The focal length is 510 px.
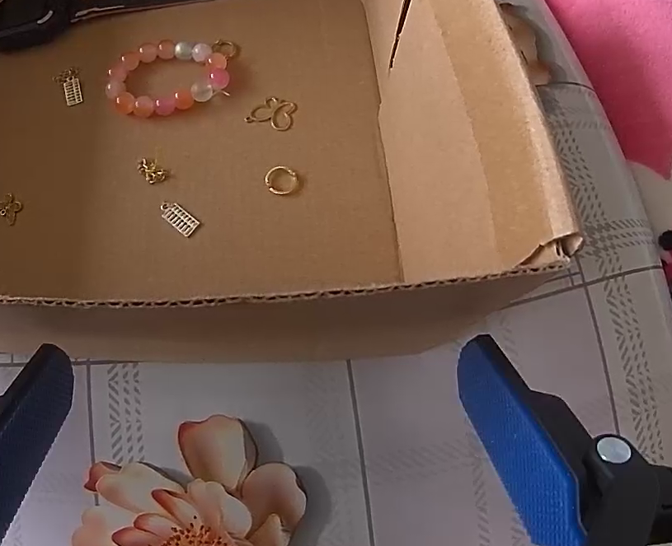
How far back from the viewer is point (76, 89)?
211mm

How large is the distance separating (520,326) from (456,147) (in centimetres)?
9.0

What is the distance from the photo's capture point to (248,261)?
0.641 feet

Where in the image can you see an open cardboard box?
[102,318]

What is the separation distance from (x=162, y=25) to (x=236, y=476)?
21.8 centimetres

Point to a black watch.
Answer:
[28,21]

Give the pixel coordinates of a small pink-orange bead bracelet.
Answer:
(168, 79)

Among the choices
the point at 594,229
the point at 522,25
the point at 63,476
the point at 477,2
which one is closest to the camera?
the point at 477,2

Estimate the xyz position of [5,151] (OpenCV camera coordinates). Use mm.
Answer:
(-156, -55, 199)

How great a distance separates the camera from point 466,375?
113mm

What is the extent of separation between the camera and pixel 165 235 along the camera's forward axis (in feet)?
0.64

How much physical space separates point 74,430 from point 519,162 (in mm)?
176

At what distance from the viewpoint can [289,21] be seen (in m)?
0.24

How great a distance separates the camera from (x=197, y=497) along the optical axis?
169 millimetres

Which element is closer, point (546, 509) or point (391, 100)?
point (546, 509)

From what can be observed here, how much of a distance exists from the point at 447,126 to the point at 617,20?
19.6cm

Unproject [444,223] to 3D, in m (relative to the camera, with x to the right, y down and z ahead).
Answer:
(0.032, -0.014, 0.147)

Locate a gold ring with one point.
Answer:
(281, 179)

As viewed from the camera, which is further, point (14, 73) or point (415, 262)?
point (14, 73)

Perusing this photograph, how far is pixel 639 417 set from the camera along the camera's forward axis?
172 mm

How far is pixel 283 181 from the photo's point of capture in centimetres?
20.7
